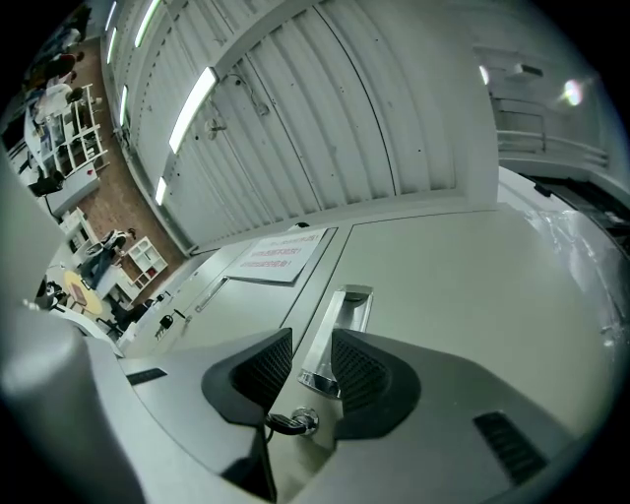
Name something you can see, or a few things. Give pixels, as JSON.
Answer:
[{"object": "lock", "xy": [290, 424]}]

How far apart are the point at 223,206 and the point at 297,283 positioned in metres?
2.502

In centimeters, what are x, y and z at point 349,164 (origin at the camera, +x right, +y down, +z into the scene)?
(32.4, -76.7, 111.9)

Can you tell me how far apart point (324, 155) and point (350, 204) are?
0.509 meters

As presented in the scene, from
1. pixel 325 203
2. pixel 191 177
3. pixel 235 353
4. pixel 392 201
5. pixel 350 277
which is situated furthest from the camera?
pixel 191 177

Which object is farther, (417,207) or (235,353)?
(417,207)

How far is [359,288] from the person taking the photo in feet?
0.505

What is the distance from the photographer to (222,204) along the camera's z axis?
210.0cm

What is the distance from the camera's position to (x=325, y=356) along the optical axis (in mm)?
110

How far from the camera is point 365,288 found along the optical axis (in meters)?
0.151

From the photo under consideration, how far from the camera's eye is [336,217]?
129.5 cm

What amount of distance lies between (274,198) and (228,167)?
762 mm

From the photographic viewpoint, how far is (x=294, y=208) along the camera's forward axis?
163.6cm

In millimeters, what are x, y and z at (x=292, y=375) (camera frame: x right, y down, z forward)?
(-16, 102, 107)

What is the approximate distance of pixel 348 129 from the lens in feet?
3.072

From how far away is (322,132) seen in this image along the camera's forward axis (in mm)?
1021

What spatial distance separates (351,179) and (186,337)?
1412mm

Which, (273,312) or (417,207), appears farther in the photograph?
(417,207)
